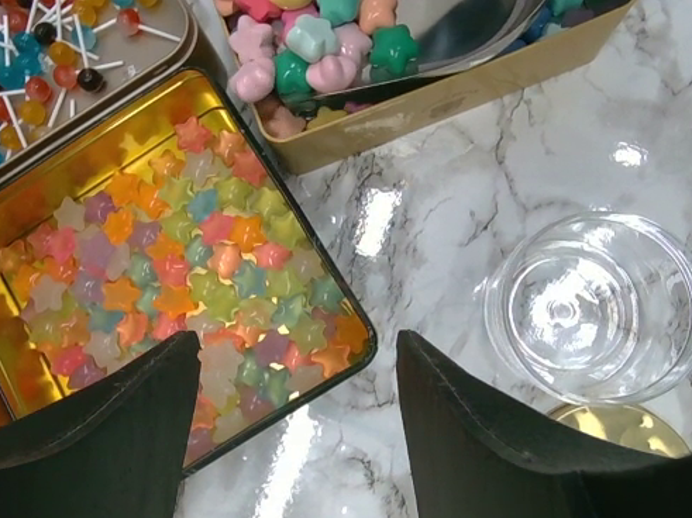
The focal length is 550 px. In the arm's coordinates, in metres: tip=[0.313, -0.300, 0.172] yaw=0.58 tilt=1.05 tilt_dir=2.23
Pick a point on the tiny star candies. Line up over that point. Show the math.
Tiny star candies: at (186, 269)
Going straight down, the gripper lands at: (343, 356)
Gap right in the picture ≈ -0.086 m
Gap up in the picture ≈ 0.048 m
Picture right, in the arm's axes = (cos(yaw), sin(yaw)) = (cos(0.58), sin(0.58)) = (0.836, 0.548)
Picture up, in the arm's axes = (-sin(yaw), cos(yaw)) = (-0.548, 0.836)
Move = gap right · picture right + gap up · picture up = -0.086 · (0.836, 0.548) + 0.048 · (-0.548, 0.836) = (-0.098, -0.007) m
New position = tip + move = (0.313, -0.300) + (-0.098, -0.007) = (0.215, -0.307) m
Distance to move = √((-0.098)² + (-0.007)²) = 0.098 m
Lined up before moving (within 0.02 m)? 0.098 ≥ 0.02, so no
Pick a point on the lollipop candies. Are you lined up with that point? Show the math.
Lollipop candies: at (3, 44)
Going straight down, the gripper lands at: (343, 356)
Gap right in the picture ≈ -0.205 m
Gap up in the picture ≈ 0.189 m
Picture right, in the arm's axes = (cos(yaw), sin(yaw)) = (cos(0.58), sin(0.58)) = (0.836, 0.548)
Picture up, in the arm's axes = (-sin(yaw), cos(yaw)) = (-0.548, 0.836)
Move = gap right · picture right + gap up · picture up = -0.205 · (0.836, 0.548) + 0.189 · (-0.548, 0.836) = (-0.275, 0.046) m
New position = tip + move = (0.313, -0.300) + (-0.275, 0.046) = (0.038, -0.254) m
Distance to move = √((-0.275)² + 0.046²) = 0.279 m
Lined up (within 0.02 m)? 0.279 ≥ 0.02, so no
